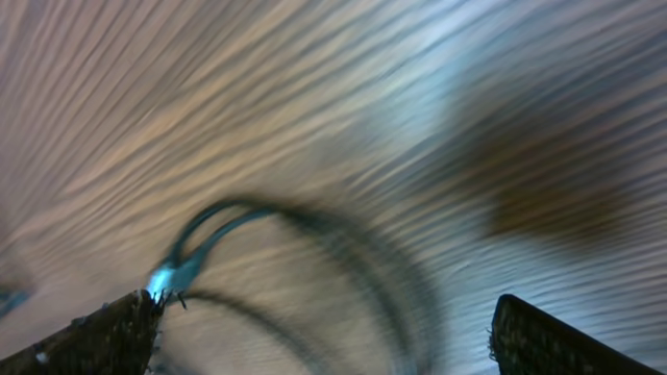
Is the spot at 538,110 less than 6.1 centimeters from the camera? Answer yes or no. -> No.
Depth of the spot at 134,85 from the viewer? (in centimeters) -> About 17.1 centimeters.
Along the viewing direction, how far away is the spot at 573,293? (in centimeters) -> About 11.4 centimeters.
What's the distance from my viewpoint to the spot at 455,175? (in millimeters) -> About 120 millimeters.
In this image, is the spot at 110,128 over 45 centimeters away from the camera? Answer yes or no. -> No.
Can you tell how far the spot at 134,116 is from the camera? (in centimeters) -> About 17.7 centimeters.
